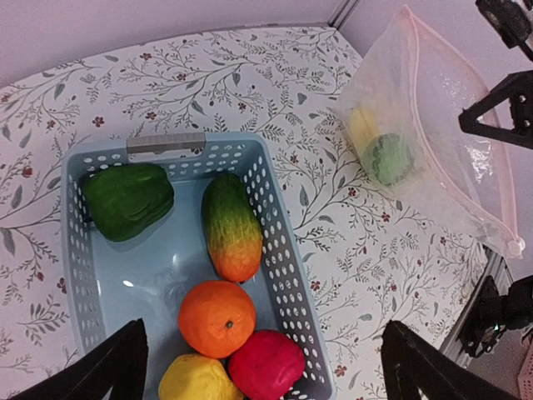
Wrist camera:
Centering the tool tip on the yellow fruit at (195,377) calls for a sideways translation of 2.4 inches to the left.
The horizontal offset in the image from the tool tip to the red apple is 0.1 inches to the right.
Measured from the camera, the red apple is 8.8 inches away.
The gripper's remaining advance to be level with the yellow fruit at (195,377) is 2.2 inches.
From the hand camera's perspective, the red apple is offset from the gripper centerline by 5.7 inches down.
